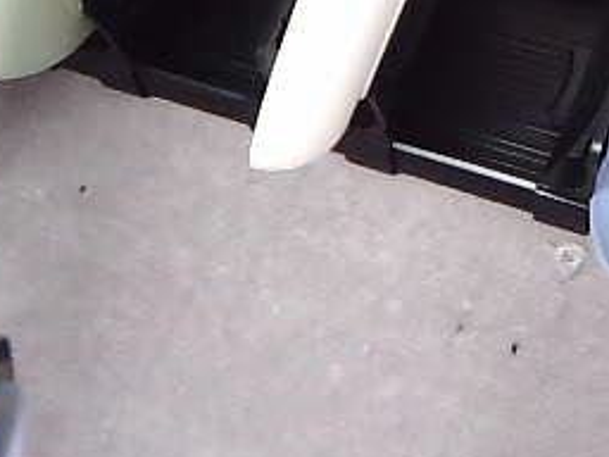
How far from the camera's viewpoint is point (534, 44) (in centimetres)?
46.5

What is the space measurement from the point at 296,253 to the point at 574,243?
0.395 feet

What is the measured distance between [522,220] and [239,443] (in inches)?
5.89

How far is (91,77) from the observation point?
529mm

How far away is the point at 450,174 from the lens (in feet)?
1.488

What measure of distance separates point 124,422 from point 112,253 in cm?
7.7

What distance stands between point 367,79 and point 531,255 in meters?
0.143

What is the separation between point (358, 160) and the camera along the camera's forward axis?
47.5cm

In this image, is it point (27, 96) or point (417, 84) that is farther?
point (27, 96)

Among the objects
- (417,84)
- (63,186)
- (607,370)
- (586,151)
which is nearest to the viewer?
(586,151)

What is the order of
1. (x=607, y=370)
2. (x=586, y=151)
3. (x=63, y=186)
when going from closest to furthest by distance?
(x=586, y=151) → (x=607, y=370) → (x=63, y=186)

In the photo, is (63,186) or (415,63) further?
(63,186)

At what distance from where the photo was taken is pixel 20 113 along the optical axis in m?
0.534

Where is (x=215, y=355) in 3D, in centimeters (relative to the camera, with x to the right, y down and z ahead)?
(-3.7, 5.4, 46.5)

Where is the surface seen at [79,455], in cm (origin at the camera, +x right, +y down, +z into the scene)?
(-9.3, 9.4, 46.6)

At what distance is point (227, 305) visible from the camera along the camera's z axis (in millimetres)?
472

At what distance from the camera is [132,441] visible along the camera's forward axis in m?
0.461

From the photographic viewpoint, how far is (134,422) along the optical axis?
1.522 ft

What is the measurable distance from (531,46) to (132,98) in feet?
0.629

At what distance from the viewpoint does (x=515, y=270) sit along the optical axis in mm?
445

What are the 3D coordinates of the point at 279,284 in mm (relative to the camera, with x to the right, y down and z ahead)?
(-11, 24, 469)

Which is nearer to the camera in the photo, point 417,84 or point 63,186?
point 417,84

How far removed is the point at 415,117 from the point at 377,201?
0.133ft
